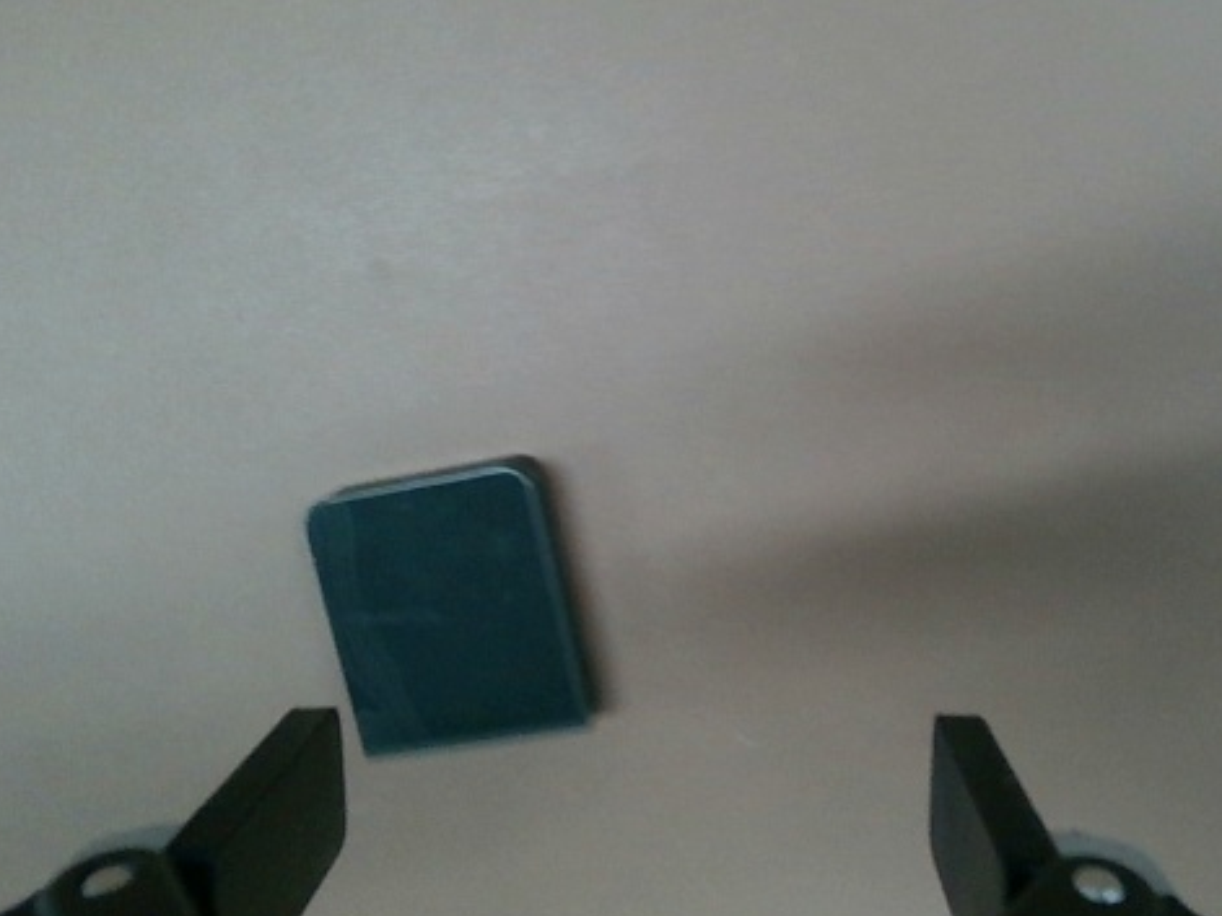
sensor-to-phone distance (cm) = 30
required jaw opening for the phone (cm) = 8
